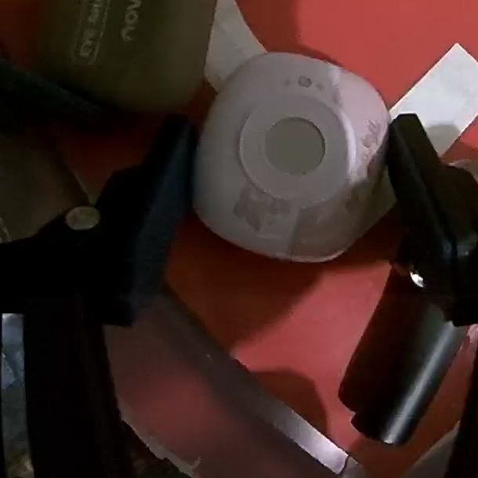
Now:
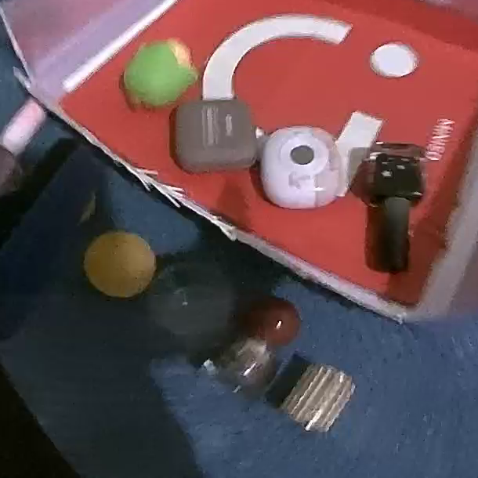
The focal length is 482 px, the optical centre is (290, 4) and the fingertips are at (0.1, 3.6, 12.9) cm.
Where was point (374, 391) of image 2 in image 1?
out of view
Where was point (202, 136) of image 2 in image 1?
[79, 17]
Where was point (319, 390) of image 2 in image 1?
out of view
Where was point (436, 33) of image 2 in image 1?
out of view
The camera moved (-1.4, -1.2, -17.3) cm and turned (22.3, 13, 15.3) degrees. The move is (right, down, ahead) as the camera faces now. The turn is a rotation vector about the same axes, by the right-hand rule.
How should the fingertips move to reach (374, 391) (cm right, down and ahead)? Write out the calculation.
In image 1: out of view, so can't triangulate
Depth ≈ 17.5 cm
Right of the camera ≈ 4.1 cm
Down from the camera ≈ 18.8 cm
Offset = (right, down, depth) − fingertips = (4.1, 18.8, 17.5) − (0.1, 3.6, 12.9) = (4.0, 15.2, 4.6) cm
Between the fingers? no
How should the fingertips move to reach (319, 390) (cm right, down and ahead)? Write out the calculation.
In image 1: out of view, so can't triangulate
Depth ≈ 16.1 cm
Right of the camera ≈ 1.3 cm
Down from the camera ≈ 16.9 cm
Offset = (right, down, depth) − fingertips = (1.3, 16.9, 16.1) − (0.1, 3.6, 12.9) = (1.2, 13.3, 3.2) cm
Between the fingers? no
